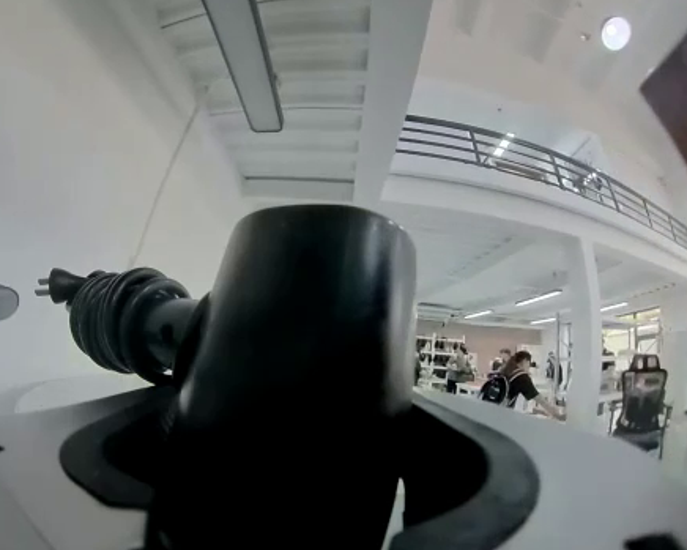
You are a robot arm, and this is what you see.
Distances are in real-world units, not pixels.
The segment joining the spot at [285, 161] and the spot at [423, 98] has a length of 2.19 m.
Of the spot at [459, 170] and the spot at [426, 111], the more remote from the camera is the spot at [426, 111].
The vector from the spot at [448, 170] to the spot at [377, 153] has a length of 0.92 m.
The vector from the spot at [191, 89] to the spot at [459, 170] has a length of 2.33 m.
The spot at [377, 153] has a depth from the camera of 1.62 m.
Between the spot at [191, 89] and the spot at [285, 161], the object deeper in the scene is the spot at [285, 161].
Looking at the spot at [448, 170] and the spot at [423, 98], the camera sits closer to the spot at [448, 170].
